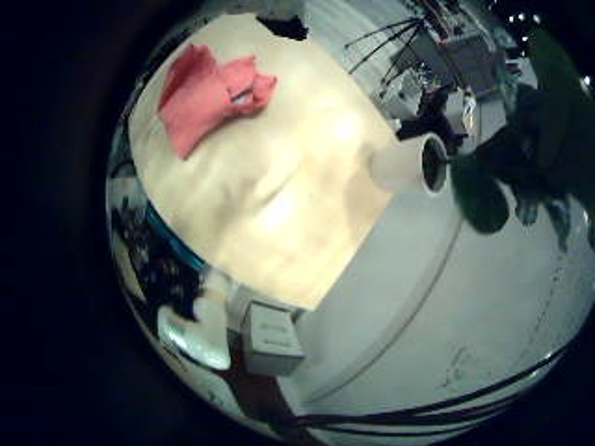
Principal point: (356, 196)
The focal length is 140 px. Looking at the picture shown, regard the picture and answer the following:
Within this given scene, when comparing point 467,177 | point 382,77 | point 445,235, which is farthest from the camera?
point 382,77

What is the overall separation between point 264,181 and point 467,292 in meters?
0.924

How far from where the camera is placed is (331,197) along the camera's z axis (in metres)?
0.436

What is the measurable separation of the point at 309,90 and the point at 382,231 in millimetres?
1002

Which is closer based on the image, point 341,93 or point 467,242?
point 341,93

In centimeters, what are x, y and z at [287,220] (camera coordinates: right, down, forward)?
(-19.9, 6.8, 36.9)

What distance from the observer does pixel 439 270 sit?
62.7 centimetres

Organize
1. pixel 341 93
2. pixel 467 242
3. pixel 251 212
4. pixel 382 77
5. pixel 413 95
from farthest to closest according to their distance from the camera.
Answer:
pixel 382 77
pixel 413 95
pixel 467 242
pixel 341 93
pixel 251 212

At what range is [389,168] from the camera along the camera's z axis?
1.362ft

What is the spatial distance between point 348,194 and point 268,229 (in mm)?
270

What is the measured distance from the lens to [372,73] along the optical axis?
4.352 ft

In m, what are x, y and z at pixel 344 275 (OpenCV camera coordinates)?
(-0.099, 0.642, 1.029)

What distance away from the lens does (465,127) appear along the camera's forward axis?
790 millimetres

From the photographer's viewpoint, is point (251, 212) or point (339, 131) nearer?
point (251, 212)

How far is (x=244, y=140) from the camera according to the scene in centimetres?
28.5

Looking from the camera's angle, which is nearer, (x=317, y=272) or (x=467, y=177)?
(x=467, y=177)

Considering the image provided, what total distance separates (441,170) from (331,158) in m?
0.367

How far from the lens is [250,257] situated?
1.030 feet

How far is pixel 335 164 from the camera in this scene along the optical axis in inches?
17.01

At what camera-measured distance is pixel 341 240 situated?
46.7 cm

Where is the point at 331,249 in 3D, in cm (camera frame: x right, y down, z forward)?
(-8.6, 18.2, 45.1)

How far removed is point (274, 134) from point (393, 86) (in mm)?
1330

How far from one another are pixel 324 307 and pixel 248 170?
1164 mm
